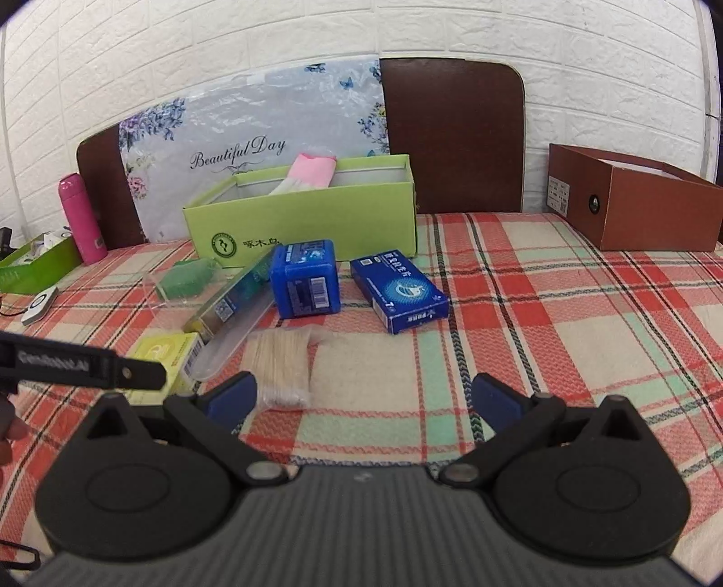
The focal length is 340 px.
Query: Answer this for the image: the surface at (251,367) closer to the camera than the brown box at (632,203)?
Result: yes
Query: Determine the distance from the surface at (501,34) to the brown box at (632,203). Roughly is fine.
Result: 0.31 metres
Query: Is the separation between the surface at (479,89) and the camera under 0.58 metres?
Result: yes
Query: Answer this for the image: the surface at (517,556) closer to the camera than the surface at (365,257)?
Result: yes
